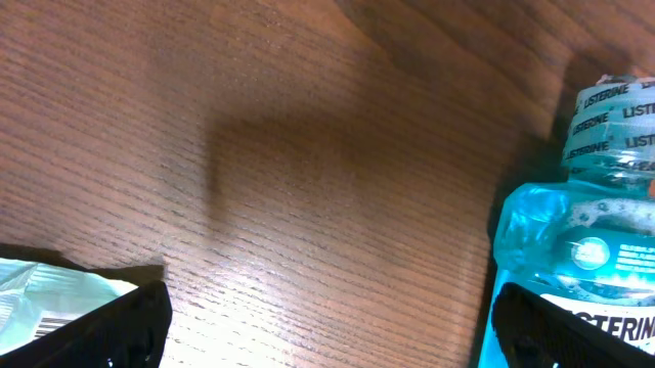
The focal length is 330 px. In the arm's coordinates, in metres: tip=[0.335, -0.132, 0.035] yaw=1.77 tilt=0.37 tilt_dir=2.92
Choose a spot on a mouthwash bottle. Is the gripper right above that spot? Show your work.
Mouthwash bottle: pixel (574, 243)
Going straight down, the gripper lands at: (310, 251)
Offset right in the picture ~ 0.090 m
Offset up in the picture ~ 0.010 m
Picture right, in the arm's axes = (cos(yaw), sin(yaw)) = (cos(1.77), sin(1.77)) = (-0.198, 0.980)
Picture up, in the arm's axes = (-sin(yaw), cos(yaw)) = (-0.980, -0.198)
Move = offset right * picture right + offset up * picture up = 0.090 * (-0.198, 0.980) + 0.010 * (-0.980, -0.198) = (-0.028, 0.086) m
Goal = tip + move = (0.335, -0.132) + (-0.028, 0.086) = (0.307, -0.046) m
Length of the move = sqrt((-0.028)**2 + 0.086**2) = 0.090 m
Lined up (within 0.02 m)? 0.090 >= 0.02, so no
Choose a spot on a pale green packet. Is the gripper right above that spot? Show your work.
Pale green packet: pixel (51, 294)
Going straight down, the gripper lands at: (310, 251)
Offset right in the picture ~ -0.093 m
Offset up in the picture ~ -0.010 m
Picture right, in the arm's axes = (cos(yaw), sin(yaw)) = (cos(1.77), sin(1.77)) = (-0.198, 0.980)
Picture up, in the arm's axes = (-sin(yaw), cos(yaw)) = (-0.980, -0.198)
Move = offset right * picture right + offset up * picture up = -0.093 * (-0.198, 0.980) + (-0.010) * (-0.980, -0.198) = (0.028, -0.089) m
Goal = tip + move = (0.335, -0.132) + (0.028, -0.089) = (0.363, -0.221) m
Length of the move = sqrt(0.028**2 + (-0.089)**2) = 0.093 m
Lined up (within 0.02 m)? 0.093 >= 0.02, so no
